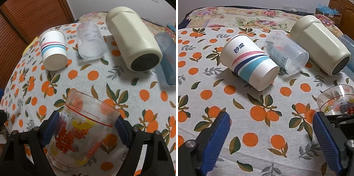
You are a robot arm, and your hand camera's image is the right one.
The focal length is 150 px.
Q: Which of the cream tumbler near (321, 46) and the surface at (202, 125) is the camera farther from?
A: The farther one is the cream tumbler near (321, 46).
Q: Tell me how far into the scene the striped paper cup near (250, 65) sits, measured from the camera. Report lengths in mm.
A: It's roughly 220 mm from the lens.
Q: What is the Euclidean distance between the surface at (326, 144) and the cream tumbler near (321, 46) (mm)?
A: Estimated: 241 mm.
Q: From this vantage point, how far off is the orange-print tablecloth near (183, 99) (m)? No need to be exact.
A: Looks like 0.22 m.
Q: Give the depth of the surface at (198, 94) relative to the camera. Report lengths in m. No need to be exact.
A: Roughly 0.23 m.
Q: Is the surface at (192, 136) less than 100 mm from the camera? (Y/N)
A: N
